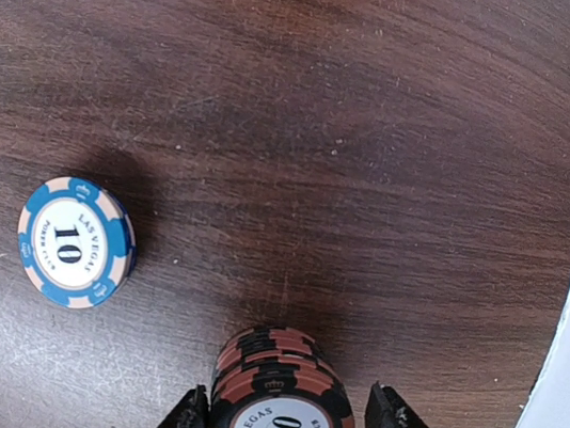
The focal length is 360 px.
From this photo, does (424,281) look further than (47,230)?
Yes

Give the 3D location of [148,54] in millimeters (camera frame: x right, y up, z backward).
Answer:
(-44, 51, -103)

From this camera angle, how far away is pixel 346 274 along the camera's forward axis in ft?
0.37

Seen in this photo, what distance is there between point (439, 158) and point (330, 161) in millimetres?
37

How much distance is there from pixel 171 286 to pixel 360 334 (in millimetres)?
63

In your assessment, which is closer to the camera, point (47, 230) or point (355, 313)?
point (47, 230)

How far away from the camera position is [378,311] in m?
0.11

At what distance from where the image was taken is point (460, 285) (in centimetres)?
11.4

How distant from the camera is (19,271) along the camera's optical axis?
0.350 ft

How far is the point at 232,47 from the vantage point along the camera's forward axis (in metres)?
0.10

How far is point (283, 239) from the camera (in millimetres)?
110

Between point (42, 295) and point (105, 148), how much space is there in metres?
0.06

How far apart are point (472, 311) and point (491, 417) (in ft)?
0.19

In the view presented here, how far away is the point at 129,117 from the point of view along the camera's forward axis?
0.343ft

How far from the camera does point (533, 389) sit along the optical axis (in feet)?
0.40

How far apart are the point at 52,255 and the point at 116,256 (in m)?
0.02

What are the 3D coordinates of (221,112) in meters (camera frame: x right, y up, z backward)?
(-0.019, 0.031, -0.106)

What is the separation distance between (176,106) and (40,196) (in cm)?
5.1

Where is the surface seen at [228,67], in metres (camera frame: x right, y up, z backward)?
(-0.017, 0.045, -0.105)

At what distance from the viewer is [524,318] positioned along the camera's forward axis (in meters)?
0.12
